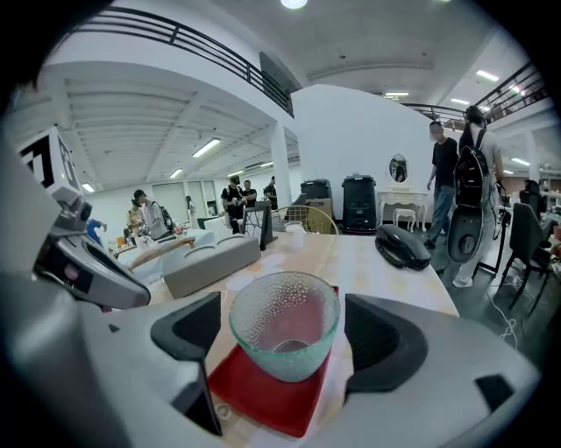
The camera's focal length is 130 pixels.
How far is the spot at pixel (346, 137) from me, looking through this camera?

roughly 7.5 feet

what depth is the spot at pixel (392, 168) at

roughly 6.8 feet

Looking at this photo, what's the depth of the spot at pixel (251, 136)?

roughly 9.5 feet

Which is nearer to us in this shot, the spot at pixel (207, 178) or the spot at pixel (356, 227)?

the spot at pixel (356, 227)

